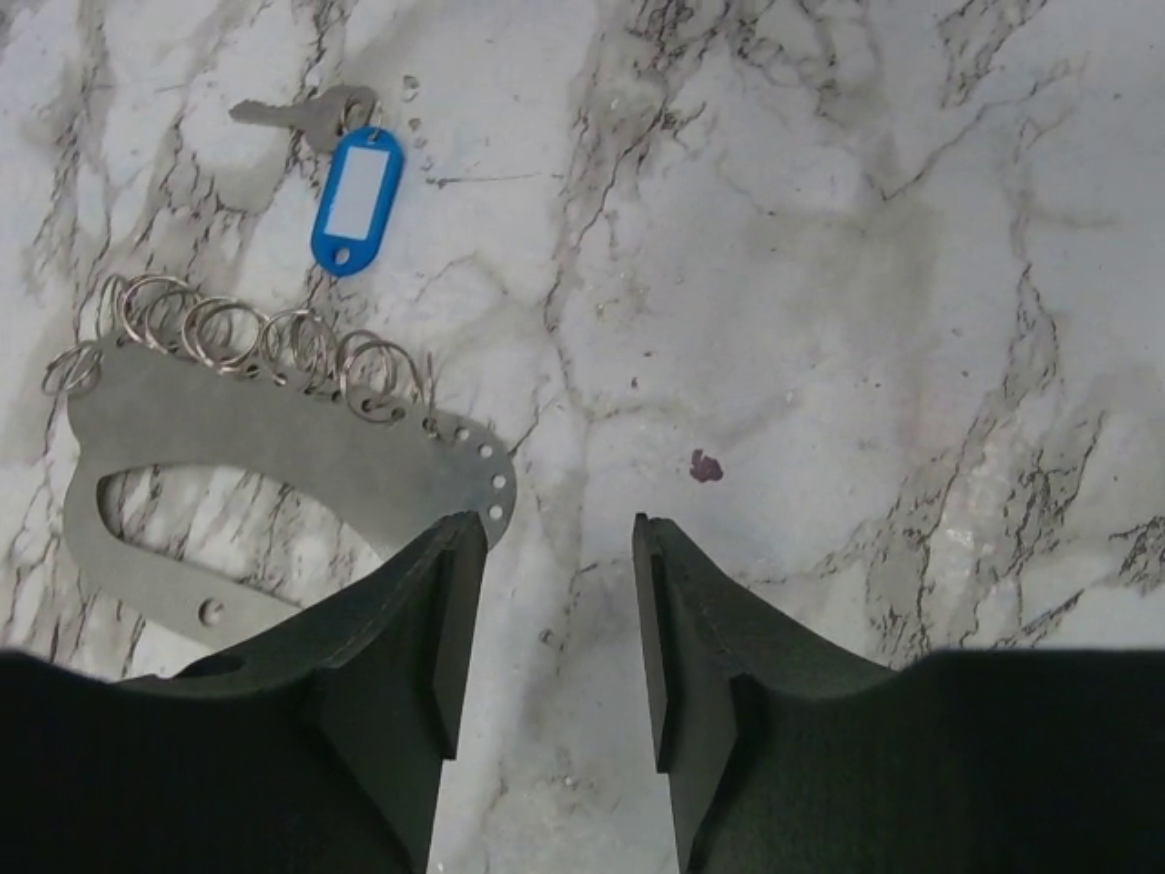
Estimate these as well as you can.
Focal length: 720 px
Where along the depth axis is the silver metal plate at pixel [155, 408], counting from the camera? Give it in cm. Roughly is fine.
22cm from the camera.

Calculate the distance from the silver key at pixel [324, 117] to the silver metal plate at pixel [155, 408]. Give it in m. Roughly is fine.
Best guess: 0.11m.

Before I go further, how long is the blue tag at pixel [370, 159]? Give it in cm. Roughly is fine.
About 5cm, I think.

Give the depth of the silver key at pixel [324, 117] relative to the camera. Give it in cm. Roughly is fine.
About 23cm from the camera.

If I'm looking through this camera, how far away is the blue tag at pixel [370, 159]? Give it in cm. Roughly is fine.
The depth is 22cm.

